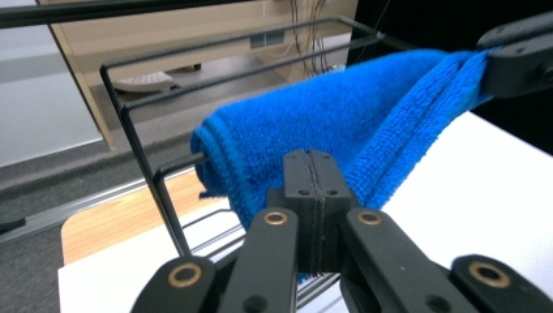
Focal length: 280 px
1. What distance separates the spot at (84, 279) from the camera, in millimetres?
The camera is 323mm from the spot at (84, 279).
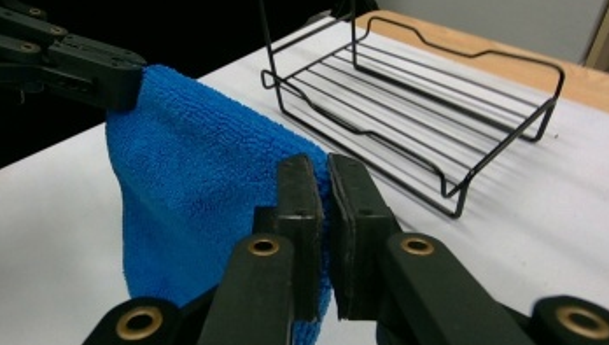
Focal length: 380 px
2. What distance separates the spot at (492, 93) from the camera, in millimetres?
The camera is 366mm from the spot at (492, 93).
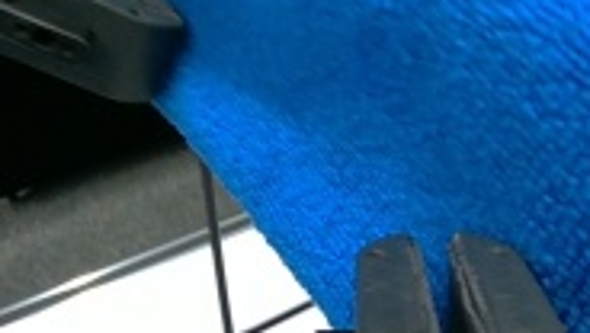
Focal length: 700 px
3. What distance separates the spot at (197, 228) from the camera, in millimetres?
The camera is 1431mm from the spot at (197, 228).
